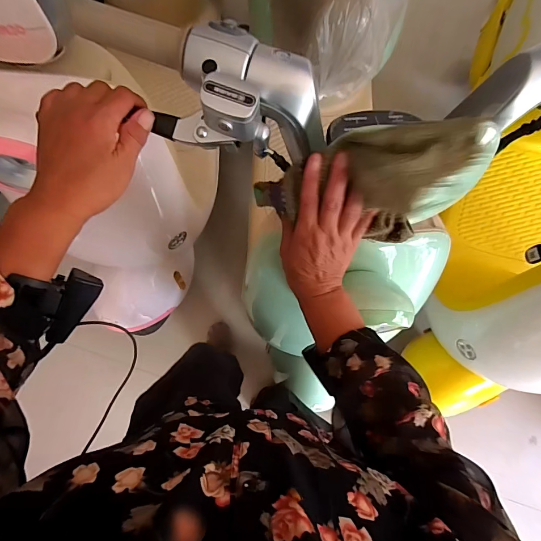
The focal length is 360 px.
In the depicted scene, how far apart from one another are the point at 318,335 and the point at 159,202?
0.497 metres

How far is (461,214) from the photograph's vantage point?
1.067 metres

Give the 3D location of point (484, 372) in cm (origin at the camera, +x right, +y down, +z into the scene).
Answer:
(53.3, 25.7, 87.0)

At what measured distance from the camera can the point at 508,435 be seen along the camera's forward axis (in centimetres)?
140.7

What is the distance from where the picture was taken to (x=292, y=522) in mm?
200

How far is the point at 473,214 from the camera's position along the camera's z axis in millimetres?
1068

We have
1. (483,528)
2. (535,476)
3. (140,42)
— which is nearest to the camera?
(483,528)

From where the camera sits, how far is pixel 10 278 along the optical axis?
286 mm

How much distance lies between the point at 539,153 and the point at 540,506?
4.545 feet

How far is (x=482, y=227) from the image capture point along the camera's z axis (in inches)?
42.12

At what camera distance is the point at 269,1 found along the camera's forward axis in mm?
841

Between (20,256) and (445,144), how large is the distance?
1.201ft

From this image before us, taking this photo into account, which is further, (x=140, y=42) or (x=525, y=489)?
(x=525, y=489)

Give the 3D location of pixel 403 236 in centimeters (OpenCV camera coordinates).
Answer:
(14.6, -3.6, 39.7)

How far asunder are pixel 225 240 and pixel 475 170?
0.940m

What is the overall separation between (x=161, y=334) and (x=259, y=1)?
969mm

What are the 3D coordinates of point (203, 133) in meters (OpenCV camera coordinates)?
(-0.064, -0.128, 0.350)

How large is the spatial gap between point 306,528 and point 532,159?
1.226 meters

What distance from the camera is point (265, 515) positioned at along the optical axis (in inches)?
8.33

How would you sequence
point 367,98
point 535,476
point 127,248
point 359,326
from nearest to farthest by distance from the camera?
point 359,326 < point 127,248 < point 367,98 < point 535,476

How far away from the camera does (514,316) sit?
2.460ft

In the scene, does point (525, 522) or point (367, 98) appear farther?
point (525, 522)

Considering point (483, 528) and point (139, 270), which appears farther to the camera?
point (139, 270)
